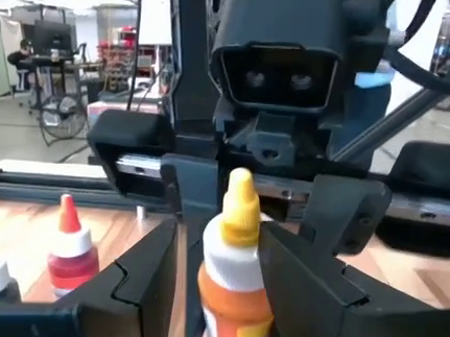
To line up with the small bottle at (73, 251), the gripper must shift left.
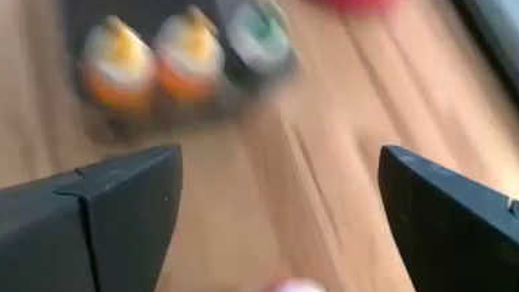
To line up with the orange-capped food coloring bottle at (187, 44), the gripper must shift left.
